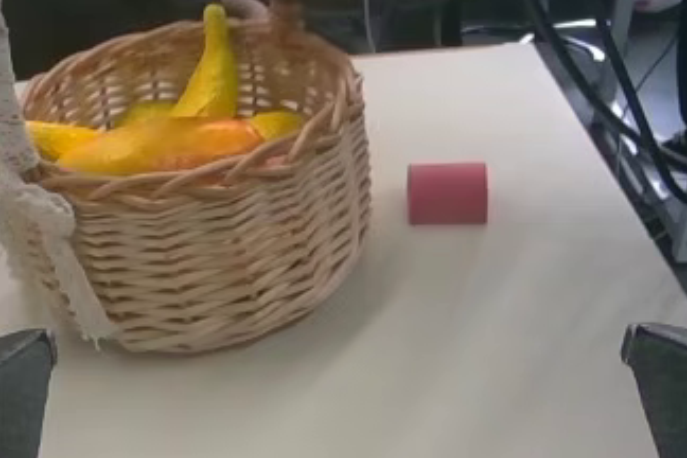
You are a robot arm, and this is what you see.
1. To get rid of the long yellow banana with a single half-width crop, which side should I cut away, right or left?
Left.
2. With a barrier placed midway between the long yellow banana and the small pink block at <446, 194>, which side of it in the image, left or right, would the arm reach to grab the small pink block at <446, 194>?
Right.
